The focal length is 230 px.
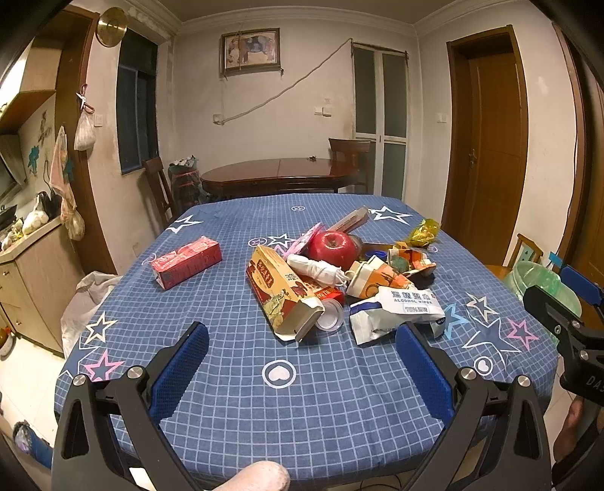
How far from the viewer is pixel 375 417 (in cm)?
17.2

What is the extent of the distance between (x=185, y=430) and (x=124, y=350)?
156 mm

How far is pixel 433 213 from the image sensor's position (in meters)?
2.114

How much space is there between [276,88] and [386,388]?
2410 millimetres

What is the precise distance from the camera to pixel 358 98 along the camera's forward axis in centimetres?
191.3

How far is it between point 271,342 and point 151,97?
101.47 inches

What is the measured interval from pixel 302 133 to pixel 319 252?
2083 millimetres

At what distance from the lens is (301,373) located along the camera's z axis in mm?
223

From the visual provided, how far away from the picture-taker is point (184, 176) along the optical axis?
1925 mm

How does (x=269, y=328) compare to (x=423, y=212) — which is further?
(x=423, y=212)

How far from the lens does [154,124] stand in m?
1.710

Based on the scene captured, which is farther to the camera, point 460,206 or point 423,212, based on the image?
point 423,212

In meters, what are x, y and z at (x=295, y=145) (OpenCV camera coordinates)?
(-0.068, -1.108, 2.102)

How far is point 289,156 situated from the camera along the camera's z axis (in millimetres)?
2150

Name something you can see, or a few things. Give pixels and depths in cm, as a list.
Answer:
- navy tablecloth (234, 382): 21.3 cm
- red apple (333, 245): 35.9 cm

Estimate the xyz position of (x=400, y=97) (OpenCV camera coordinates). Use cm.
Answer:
(106.4, -174.2, 189.6)

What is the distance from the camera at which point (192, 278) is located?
1.252ft

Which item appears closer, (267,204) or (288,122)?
(267,204)
